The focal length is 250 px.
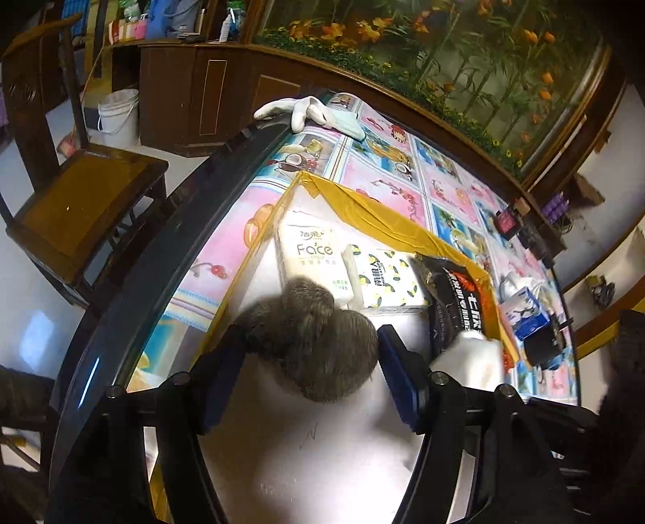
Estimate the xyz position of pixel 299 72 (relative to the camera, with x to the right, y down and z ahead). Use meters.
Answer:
(-0.054, -0.965, 0.976)

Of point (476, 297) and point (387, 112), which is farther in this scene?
point (387, 112)

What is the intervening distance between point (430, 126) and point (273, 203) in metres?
1.23

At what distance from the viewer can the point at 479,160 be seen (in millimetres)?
1075

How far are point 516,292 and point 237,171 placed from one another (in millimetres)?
404

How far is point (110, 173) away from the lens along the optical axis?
50.5 cm

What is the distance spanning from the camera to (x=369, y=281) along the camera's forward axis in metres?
0.18

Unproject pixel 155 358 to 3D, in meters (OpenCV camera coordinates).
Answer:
(-0.098, 0.059, 0.126)

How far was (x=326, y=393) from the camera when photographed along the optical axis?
0.301 ft

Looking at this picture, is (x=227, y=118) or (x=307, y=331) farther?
(x=227, y=118)

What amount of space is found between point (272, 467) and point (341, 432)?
0.163ft

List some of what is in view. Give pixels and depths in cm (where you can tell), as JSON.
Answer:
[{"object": "blue box", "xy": [528, 319]}, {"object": "yellow-taped cardboard box", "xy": [387, 220], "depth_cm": 21.8}, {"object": "wooden chair", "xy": [81, 202]}, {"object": "black packet", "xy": [456, 298], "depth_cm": 16.9}, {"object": "white glove", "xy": [298, 109], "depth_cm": 31.6}, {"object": "lemon-print tissue pack", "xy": [387, 278], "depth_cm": 18.6}]

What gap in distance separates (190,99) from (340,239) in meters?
1.35

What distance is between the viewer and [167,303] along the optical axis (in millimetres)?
149

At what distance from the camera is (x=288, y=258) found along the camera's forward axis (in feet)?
0.58

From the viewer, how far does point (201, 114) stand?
1124 mm

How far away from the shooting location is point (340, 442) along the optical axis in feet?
0.42

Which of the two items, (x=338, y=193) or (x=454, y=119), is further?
(x=454, y=119)
